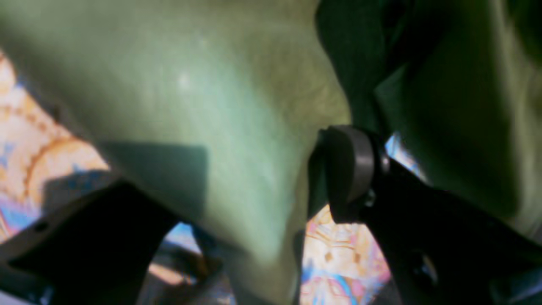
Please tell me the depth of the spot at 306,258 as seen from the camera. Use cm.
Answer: 14.8 centimetres
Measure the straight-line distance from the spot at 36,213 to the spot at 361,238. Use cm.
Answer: 18.4 centimetres
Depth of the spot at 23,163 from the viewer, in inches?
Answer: 3.2 inches
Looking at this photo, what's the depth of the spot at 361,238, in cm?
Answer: 17.5 centimetres
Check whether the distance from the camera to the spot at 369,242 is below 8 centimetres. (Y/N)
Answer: N
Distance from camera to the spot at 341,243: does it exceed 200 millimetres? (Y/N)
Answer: N
